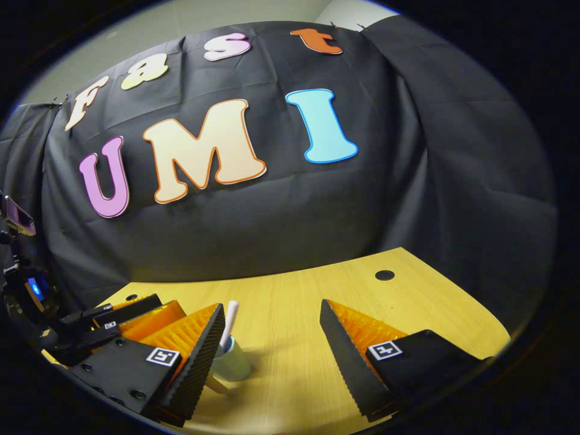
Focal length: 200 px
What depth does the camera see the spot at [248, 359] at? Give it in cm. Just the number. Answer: 24.2
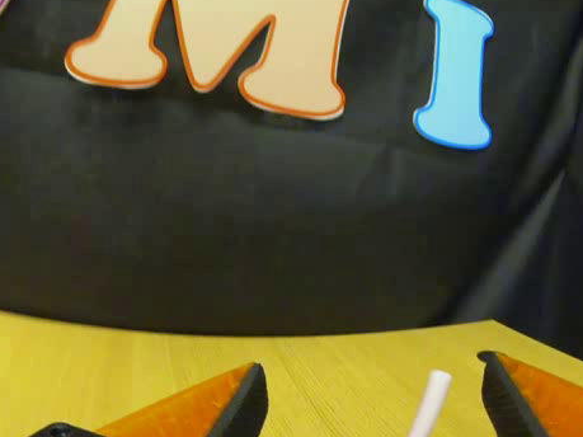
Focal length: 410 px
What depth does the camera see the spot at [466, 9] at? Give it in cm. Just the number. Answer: 54.3
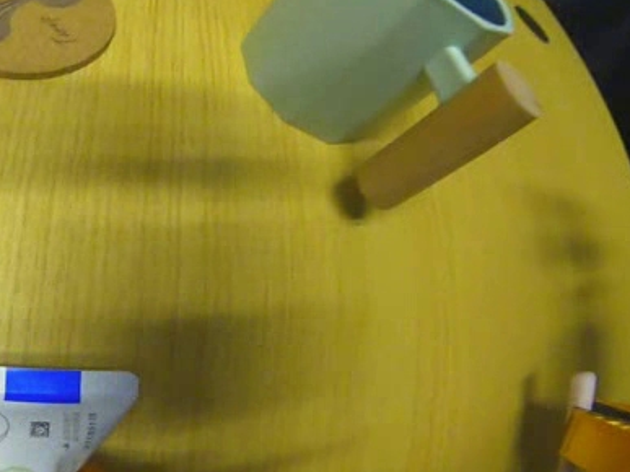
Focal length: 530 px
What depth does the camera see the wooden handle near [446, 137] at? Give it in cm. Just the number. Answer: 17.3
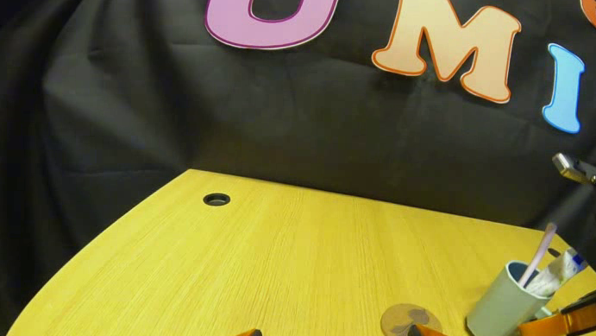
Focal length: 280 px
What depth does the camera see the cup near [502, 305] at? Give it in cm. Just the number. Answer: 21.0
